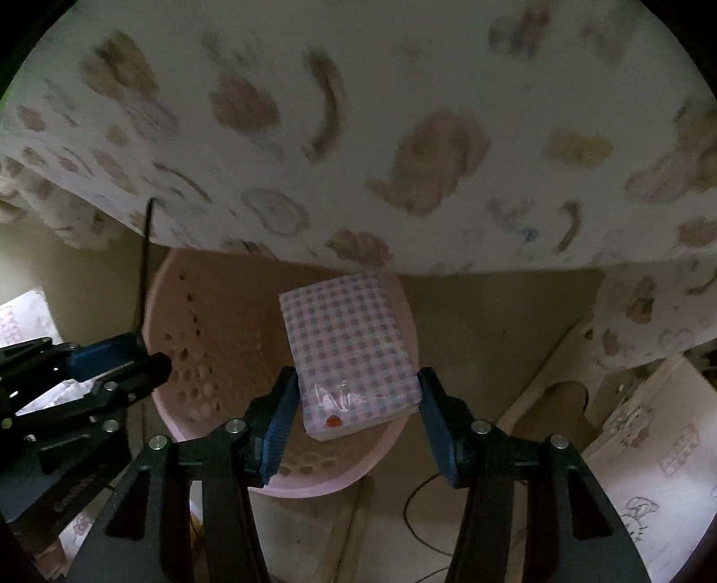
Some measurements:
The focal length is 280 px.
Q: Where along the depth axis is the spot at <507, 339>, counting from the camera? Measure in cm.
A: roughly 36.5 cm
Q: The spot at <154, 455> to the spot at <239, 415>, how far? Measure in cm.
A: roughly 24.3 cm
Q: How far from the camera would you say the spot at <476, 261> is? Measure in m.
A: roughly 0.120 m
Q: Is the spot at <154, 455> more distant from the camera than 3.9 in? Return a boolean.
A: false
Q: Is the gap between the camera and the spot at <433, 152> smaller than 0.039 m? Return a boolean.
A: false
